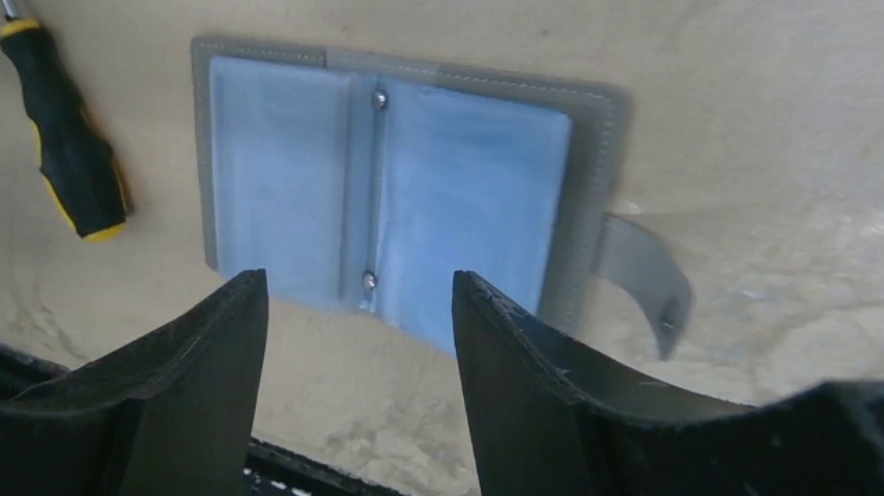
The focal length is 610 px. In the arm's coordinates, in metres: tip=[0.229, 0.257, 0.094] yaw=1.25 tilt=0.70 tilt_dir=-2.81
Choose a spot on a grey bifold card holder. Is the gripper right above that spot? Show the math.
Grey bifold card holder: pixel (400, 170)
Where the gripper would land: (448, 215)
Error right in the image ≈ -0.019 m
Error up in the image ≈ 0.013 m
Image right, in the arm's axes = (cos(yaw), sin(yaw)) = (cos(1.25), sin(1.25)) = (0.315, 0.949)
Image up, in the arm's axes = (-sin(yaw), cos(yaw)) = (-0.949, 0.315)
Move = error right × image right + error up × image up = -0.019 × (0.315, 0.949) + 0.013 × (-0.949, 0.315) = (-0.018, -0.014) m
New position = tip + move = (0.229, 0.257) + (-0.018, -0.014) = (0.211, 0.243) m
Distance to move = √((-0.018)² + (-0.014)²) = 0.023 m
Lined up (within 0.02 m)? 0.023 ≥ 0.02, so no
